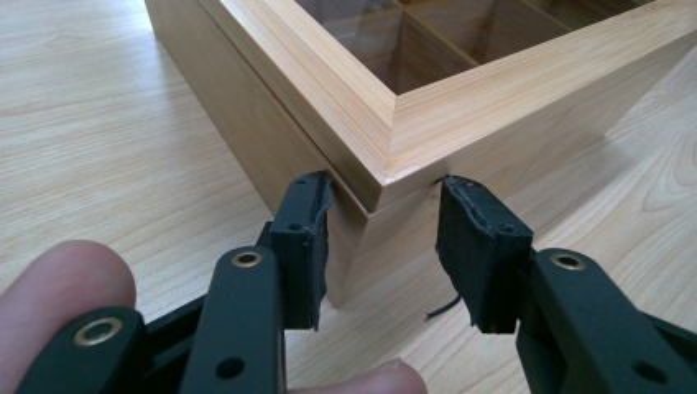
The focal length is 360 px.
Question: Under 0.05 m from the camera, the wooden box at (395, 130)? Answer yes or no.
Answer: No.

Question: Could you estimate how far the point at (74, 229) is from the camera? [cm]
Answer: 15.6

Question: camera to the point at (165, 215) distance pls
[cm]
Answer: 16.6

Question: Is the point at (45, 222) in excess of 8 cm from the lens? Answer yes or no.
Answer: Yes.

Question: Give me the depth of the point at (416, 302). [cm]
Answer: 16.0

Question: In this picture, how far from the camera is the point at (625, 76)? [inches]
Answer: 5.6

